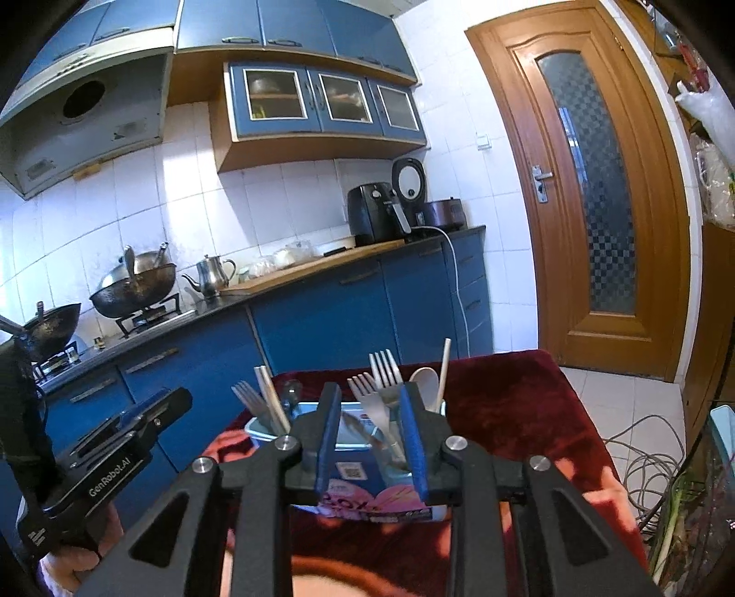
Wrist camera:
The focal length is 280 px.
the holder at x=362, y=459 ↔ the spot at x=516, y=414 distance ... 0.241 m
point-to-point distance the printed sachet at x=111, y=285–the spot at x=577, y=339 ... Printed sachet not found
